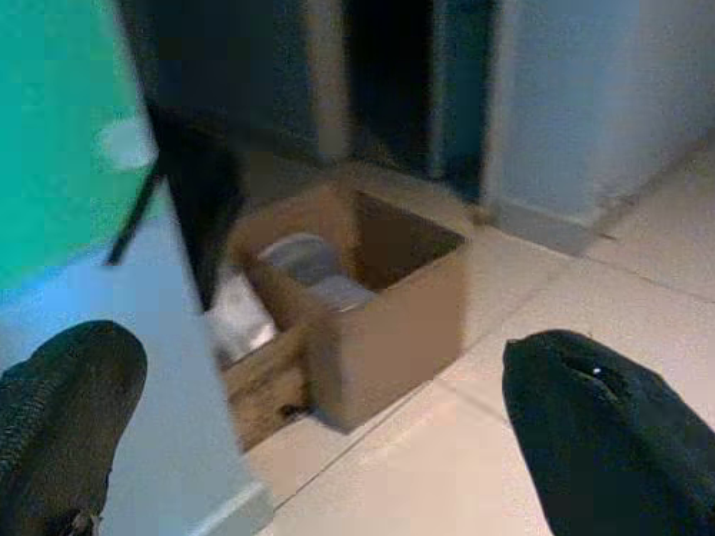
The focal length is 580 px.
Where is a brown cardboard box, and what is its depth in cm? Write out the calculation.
Position in the image: (369, 353)
Edges: (290, 328), (461, 236)
Size in the image = sqrt((461 - 290)**2 + (328 - 236)**2) = 194 px
True size ~ 33.2 cm
Distance from the camera = focal length * true size / size in the image = 580 * 33.2 / 194 = 99.3 cm
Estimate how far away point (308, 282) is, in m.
1.113
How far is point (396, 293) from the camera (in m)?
0.928
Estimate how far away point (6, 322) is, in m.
0.525
